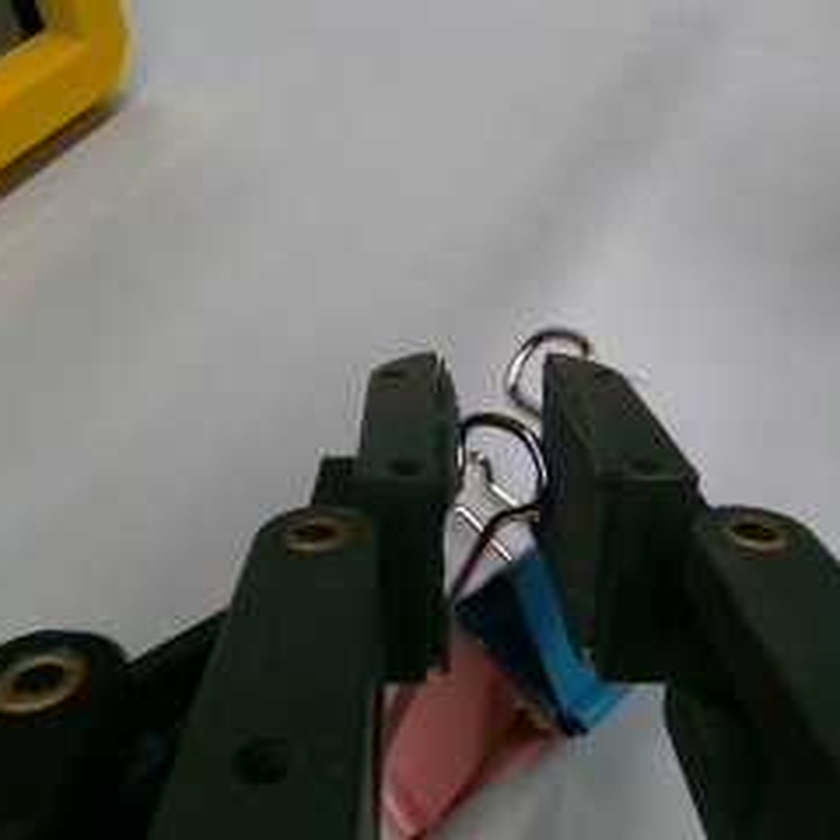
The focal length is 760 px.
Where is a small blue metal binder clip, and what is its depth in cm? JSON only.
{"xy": [509, 614], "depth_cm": 10.0}
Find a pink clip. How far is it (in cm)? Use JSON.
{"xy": [470, 729], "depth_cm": 10.0}
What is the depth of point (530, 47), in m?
0.25
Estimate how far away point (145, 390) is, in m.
0.16
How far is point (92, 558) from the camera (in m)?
0.14
